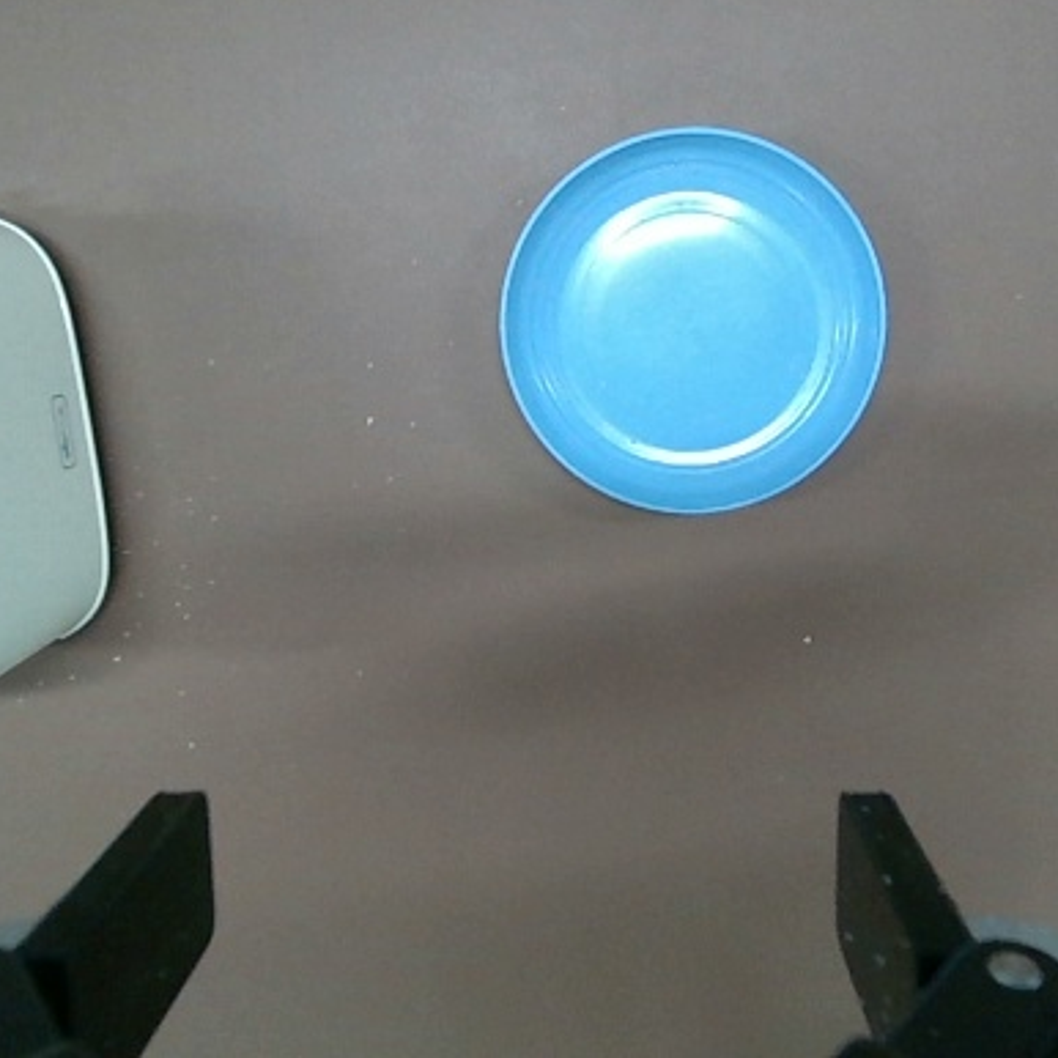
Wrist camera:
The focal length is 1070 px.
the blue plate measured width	0.197 meters
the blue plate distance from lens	0.561 meters
